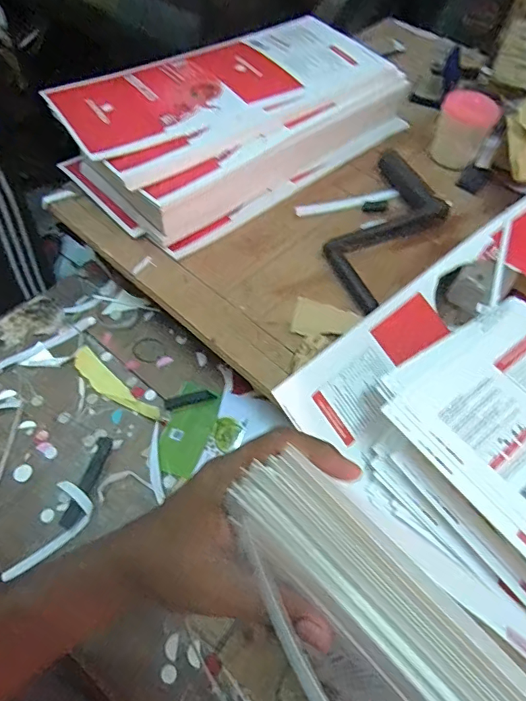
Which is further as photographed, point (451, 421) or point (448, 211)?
point (448, 211)

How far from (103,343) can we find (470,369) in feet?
1.262

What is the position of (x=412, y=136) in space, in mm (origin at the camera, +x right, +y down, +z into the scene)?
(204, -291, 642)

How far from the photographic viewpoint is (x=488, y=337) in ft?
1.330

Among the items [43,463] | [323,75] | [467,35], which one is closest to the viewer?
[43,463]

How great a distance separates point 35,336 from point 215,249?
0.233m

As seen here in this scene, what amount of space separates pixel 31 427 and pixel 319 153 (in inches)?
18.53

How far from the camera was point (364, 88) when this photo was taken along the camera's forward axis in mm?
580

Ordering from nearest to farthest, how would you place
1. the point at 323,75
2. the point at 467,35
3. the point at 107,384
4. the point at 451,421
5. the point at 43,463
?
the point at 451,421, the point at 43,463, the point at 107,384, the point at 323,75, the point at 467,35

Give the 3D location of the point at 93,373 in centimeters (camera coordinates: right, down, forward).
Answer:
(-18.5, 2.6, 51.6)

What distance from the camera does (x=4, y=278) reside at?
5.049 feet

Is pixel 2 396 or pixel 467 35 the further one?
pixel 467 35

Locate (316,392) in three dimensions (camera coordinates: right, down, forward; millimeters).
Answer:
(46, 37, 409)

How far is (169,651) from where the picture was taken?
0.379 metres

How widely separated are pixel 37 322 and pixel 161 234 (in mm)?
188

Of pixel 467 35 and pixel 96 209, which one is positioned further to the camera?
pixel 467 35

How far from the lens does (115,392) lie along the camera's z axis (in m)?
0.506

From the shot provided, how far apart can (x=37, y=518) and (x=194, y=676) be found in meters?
0.194

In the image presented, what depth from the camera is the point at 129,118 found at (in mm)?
517

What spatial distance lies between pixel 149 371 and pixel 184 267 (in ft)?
0.395

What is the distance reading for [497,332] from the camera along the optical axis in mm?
409

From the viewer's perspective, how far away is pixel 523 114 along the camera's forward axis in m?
0.549

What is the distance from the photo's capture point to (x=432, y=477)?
0.373m
